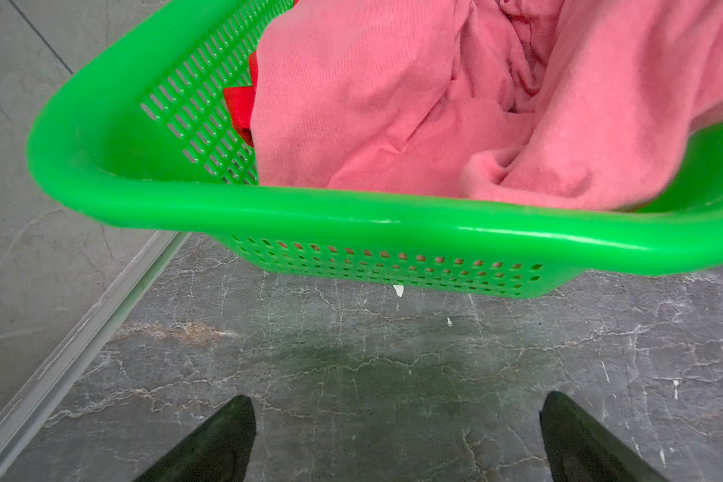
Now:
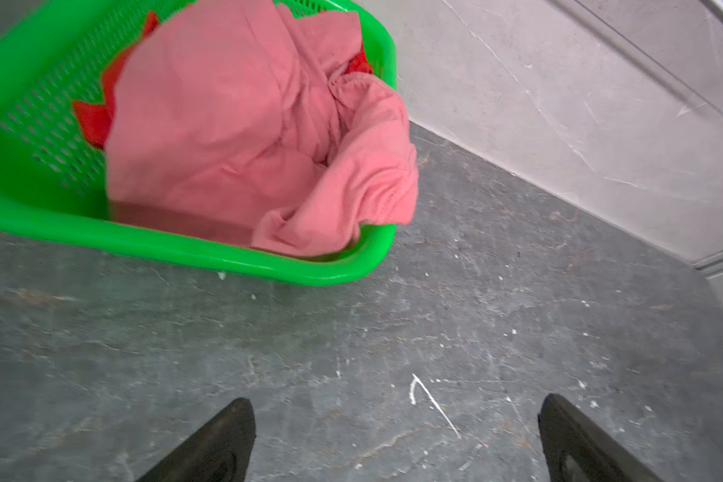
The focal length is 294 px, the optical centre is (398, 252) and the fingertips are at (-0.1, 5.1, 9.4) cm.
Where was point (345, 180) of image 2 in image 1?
[640, 36]
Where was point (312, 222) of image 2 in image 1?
[575, 147]
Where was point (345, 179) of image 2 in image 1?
[640, 33]
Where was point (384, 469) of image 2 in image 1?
out of view
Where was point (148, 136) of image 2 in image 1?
[295, 99]
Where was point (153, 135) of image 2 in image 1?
[301, 97]
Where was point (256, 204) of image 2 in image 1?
[431, 183]
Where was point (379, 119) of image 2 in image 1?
out of view
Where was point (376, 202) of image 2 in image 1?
out of view
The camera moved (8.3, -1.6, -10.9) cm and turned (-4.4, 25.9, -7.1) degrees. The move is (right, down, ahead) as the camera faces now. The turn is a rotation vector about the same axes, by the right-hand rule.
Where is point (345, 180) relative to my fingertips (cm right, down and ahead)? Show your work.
In image 1: (640, 36)
Lens distortion: small
Without the rotation = (640, 36) rotated by (4.4, -25.9, 7.1) degrees = (495, 73)
Parallax in x = 495 - 345 = 150 px
Pixels from centre = 495 - 398 = 97 px
Depth = (focal length × move right - pixels from centre × move ahead) / parallax = (294 × 8.3 - 97 × (-10.9)) / 150 = (2440.2 - (-1057.3)) / 150 = 3497.5 / 150 = 23.3 cm
Right of the camera ≈ -4.2 cm
Down from the camera ≈ -5.3 cm
From the fingertips = (right, down, depth) - fingertips = (-4.2, -5.3, 23.3) - (-0.1, 5.1, 9.4) = (-4.1, -10.4, 13.9) cm
Between the fingers? no
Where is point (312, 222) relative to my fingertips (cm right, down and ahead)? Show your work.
In image 1: (575, 147)
Lens distortion: small
Without the rotation = (575, 147) rotated by (4.4, -25.9, 7.1) degrees = (438, 151)
Parallax in x = 438 - 312 = 126 px
Pixels from centre = 438 - 398 = 40 px
Depth = (focal length × move right - pixels from centre × move ahead) / parallax = (294 × 8.3 - 40 × (-10.9)) / 126 = (2440.2 - (-436)) / 126 = 2876.2 / 126 = 22.8 cm
Right of the camera = (x - centre x) × depth / focal length = (312 - 398) × 22.8 / 294 = -6.7 cm
Down from the camera = (y - centre y) × depth / focal length = (222 - 252) × 22.8 / 294 = -2.3 cm
From the fingertips = (right, down, depth) - fingertips = (-6.7, -2.3, 22.8) - (-0.1, 5.1, 9.4) = (-6.6, -7.4, 13.4) cm
Between the fingers? no
